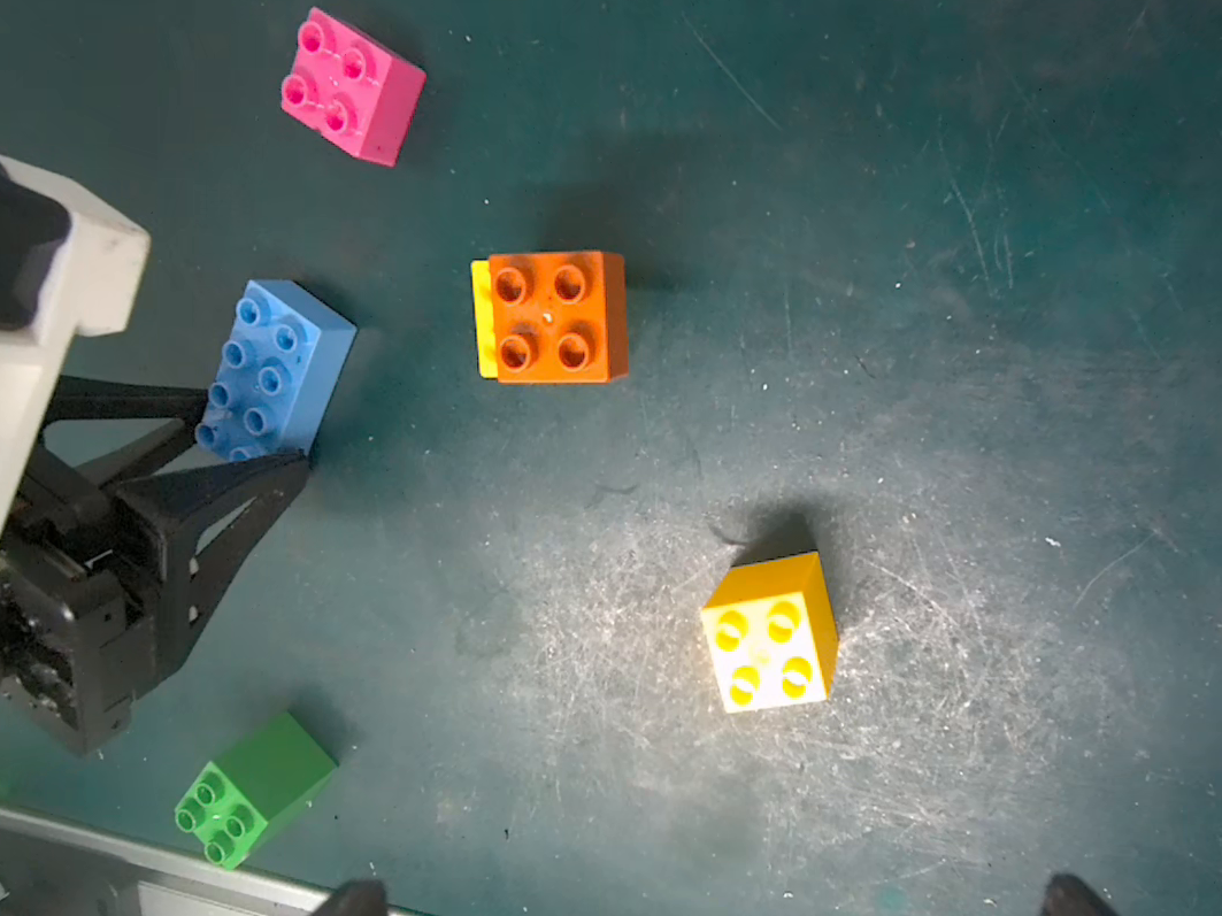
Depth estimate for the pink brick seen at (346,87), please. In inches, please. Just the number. 9.8
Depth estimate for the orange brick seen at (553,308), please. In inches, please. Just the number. 8.0
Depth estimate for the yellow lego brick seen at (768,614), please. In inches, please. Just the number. 8.8
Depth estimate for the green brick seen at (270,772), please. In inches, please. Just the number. 12.1
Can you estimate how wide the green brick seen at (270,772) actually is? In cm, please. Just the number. 3.6
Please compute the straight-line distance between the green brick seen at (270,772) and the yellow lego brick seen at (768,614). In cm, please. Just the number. 22.0
